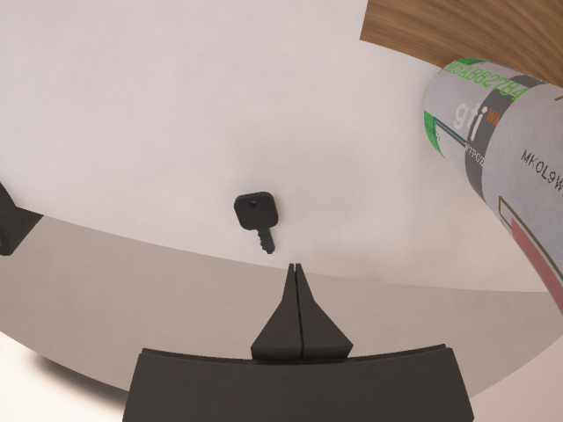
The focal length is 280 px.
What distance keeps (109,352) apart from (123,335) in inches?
25.73

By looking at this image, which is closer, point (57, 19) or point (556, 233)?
point (556, 233)

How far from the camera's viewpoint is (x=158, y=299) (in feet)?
4.50

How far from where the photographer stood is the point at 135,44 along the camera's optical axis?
0.10 meters

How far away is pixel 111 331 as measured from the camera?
1731 millimetres

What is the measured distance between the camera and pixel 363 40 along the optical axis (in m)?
0.09

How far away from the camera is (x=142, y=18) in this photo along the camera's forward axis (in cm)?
8.8

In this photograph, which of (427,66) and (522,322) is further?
(522,322)

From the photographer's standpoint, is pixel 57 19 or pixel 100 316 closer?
pixel 57 19

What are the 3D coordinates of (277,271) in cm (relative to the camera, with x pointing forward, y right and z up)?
(118.5, -1.7, -26.3)

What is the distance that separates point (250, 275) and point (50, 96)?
1.16 m

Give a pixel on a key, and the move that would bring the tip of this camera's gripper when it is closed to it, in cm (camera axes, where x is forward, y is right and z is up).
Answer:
[258, 216], offset (0.7, -1.9, 2.6)

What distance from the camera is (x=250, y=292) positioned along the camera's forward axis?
128.5 centimetres

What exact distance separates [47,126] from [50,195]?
0.05 meters

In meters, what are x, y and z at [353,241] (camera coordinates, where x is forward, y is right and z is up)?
(0.160, 0.043, -0.018)

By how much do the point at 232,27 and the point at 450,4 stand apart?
9.5 centimetres

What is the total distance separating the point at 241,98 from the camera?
0.11m

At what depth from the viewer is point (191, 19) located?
0.09m
